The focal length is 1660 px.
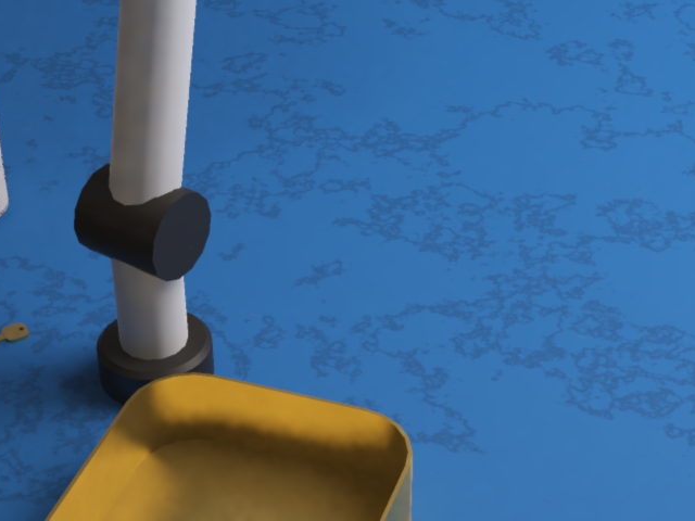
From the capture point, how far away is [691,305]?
1.251 metres

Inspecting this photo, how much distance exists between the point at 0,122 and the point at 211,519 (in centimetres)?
54.9

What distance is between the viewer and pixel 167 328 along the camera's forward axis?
113.7cm

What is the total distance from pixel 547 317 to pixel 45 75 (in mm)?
570

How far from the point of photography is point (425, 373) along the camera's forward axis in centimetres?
118.8

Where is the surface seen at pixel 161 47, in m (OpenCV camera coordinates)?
(-0.116, -0.133, 1.032)

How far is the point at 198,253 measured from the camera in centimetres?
111.6

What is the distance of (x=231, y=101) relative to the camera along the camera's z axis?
150.2 centimetres

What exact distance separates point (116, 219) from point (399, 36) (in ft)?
1.931

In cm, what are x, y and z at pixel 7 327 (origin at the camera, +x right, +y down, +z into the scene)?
(-25.3, 5.0, 122.9)

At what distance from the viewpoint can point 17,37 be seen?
160.4cm

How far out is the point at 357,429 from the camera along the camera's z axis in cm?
107.6

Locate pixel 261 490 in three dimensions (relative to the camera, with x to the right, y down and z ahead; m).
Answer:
(-0.057, 0.151, 1.088)

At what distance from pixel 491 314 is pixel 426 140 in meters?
0.251

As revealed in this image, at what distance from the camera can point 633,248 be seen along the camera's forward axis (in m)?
1.312

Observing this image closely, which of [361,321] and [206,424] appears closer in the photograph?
[206,424]

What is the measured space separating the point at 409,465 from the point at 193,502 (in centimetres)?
15.2

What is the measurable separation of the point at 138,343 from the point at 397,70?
1.662ft

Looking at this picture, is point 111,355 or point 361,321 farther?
point 361,321

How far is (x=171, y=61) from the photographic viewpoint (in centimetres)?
103.9
